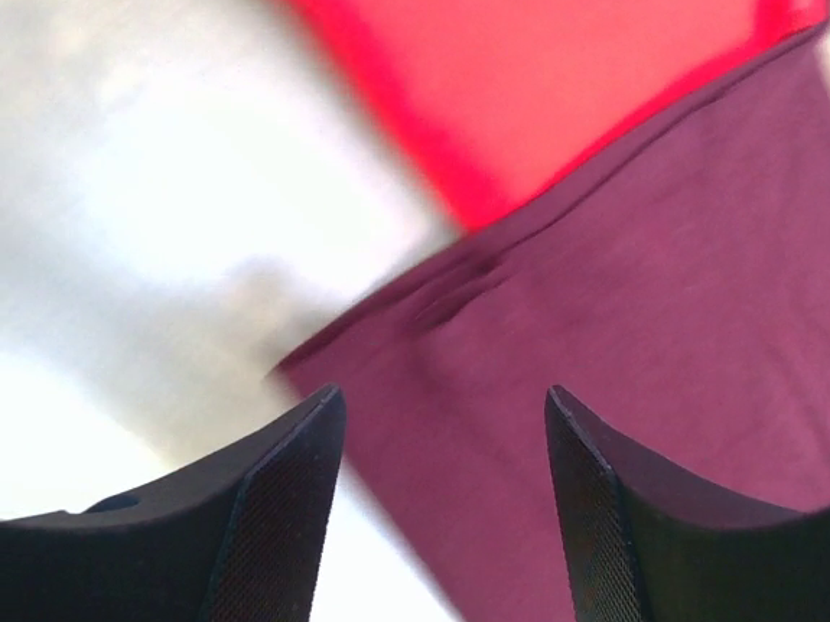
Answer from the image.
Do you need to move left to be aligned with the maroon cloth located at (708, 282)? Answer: no
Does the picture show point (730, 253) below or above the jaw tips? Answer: above
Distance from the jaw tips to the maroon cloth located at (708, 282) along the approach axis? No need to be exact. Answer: 0.12 m
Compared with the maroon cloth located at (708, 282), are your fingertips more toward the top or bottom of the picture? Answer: bottom
